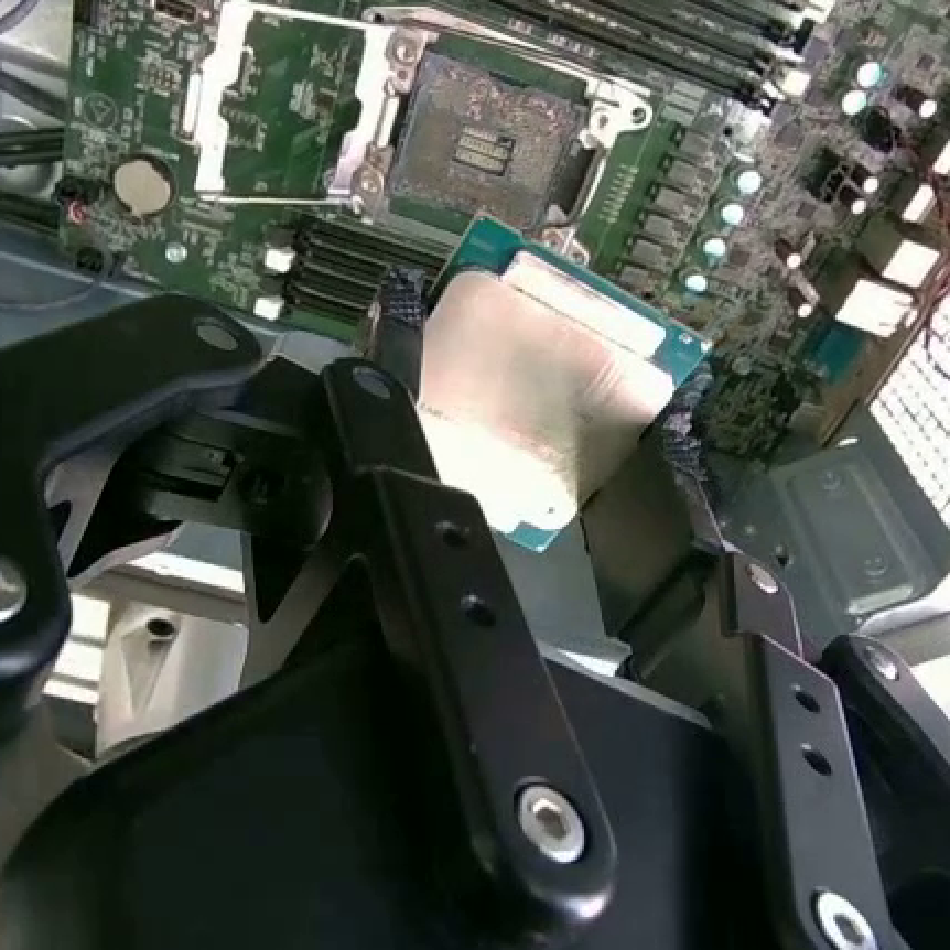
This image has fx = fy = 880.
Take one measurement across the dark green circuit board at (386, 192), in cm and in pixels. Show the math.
Physical size ≈ 27.5 cm
Opposite edges: (62, 192), (825, 192)
Size in pixels = 825 - 62 = 763 px
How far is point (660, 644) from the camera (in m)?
0.119
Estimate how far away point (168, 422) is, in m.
0.097
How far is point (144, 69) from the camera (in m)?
0.295
